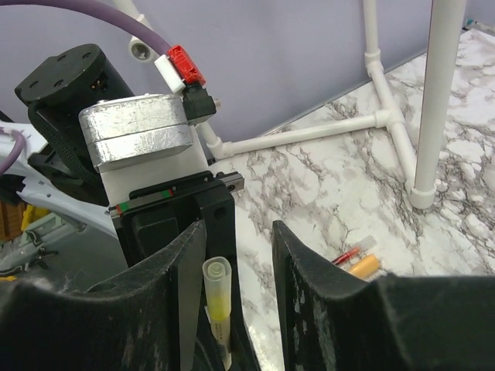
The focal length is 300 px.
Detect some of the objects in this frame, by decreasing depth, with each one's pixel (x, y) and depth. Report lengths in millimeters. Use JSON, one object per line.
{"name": "red pen", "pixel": [368, 242], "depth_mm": 469}
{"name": "orange marker", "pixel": [368, 265], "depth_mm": 431}
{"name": "white pipe frame", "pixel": [447, 15], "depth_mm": 247}

